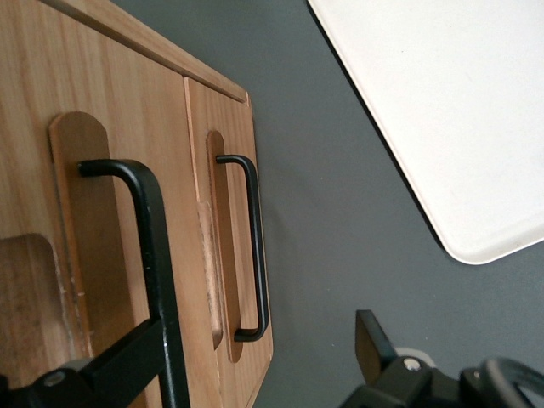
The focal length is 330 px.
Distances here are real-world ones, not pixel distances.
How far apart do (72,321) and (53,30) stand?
125mm

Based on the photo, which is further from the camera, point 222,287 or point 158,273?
point 222,287

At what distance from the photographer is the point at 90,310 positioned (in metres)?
0.142

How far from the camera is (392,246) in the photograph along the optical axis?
0.387 m

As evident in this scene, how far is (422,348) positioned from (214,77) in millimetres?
386

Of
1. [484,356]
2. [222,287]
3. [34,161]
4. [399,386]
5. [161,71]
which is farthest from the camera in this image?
[484,356]

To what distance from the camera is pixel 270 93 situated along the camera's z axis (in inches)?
15.51

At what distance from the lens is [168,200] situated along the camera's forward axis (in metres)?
0.216

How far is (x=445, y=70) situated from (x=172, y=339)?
0.365m

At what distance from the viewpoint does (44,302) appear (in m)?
0.128

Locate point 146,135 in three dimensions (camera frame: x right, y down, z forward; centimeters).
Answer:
(-7.9, -4.2, 19.8)

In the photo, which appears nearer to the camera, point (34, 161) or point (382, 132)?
point (34, 161)

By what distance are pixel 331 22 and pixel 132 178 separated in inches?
12.71

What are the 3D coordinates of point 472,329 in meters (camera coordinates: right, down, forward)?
(0.228, 0.146, 0.378)

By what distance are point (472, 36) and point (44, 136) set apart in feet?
1.282

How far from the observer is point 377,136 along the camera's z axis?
37.3 cm

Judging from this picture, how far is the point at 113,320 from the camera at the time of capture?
15.5cm

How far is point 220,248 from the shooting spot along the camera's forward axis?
28.1 cm

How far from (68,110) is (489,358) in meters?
0.469

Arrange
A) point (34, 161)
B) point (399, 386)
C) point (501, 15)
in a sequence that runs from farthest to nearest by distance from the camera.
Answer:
1. point (501, 15)
2. point (34, 161)
3. point (399, 386)

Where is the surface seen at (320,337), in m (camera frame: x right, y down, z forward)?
(0.058, 0.174, 0.424)

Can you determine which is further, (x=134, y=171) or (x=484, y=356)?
(x=484, y=356)

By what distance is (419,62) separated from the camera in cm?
35.2
